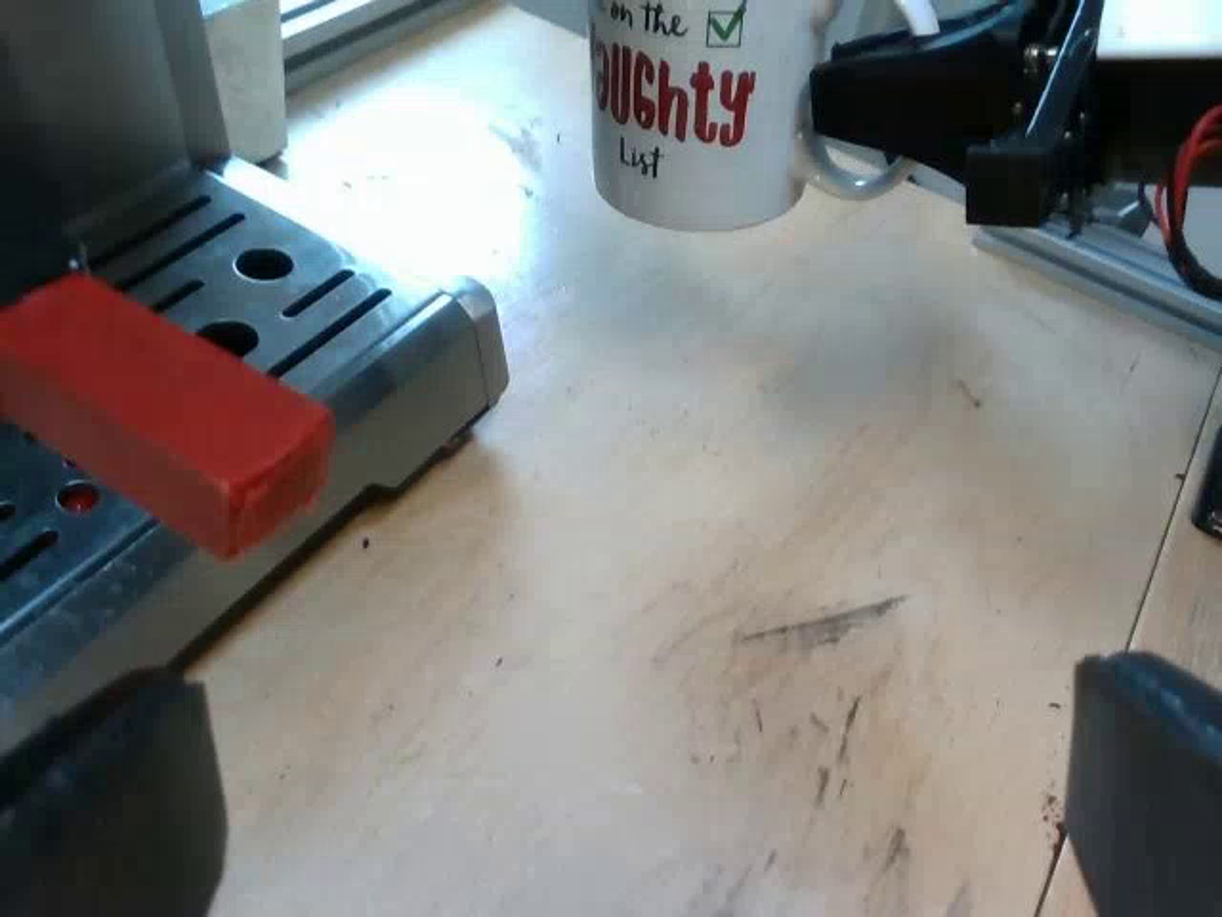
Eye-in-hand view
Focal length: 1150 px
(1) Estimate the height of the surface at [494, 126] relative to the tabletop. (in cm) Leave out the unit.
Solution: 0.0
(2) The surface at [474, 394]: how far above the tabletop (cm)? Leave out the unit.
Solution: 2.4
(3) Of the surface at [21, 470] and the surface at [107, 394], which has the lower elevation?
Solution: surface at [21, 470]
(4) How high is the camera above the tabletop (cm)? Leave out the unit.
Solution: 30.7
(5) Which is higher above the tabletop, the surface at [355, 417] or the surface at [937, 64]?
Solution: surface at [937, 64]
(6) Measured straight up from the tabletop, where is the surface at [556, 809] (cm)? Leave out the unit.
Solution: 0.0
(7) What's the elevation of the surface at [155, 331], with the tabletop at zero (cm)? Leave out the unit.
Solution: 19.5
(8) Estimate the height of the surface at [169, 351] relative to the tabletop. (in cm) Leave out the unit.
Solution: 19.5
